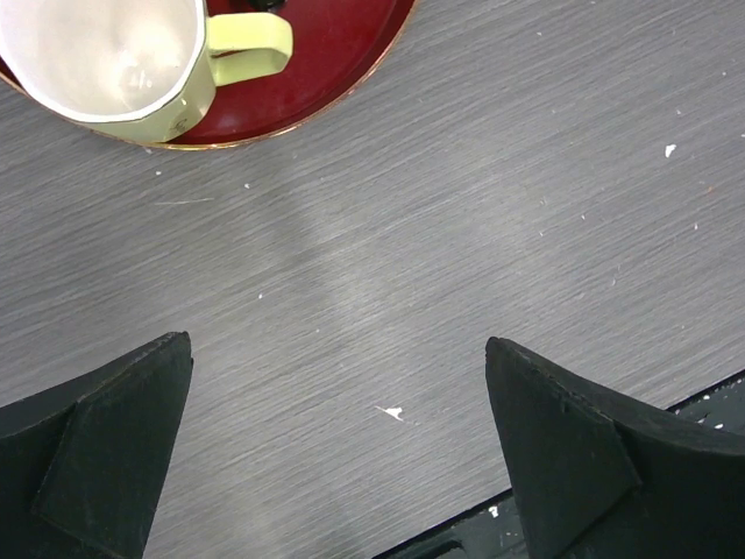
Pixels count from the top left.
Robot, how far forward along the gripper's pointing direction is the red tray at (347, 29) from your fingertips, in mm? 246
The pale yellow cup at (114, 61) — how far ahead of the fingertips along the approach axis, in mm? 147
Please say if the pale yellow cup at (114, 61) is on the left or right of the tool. left
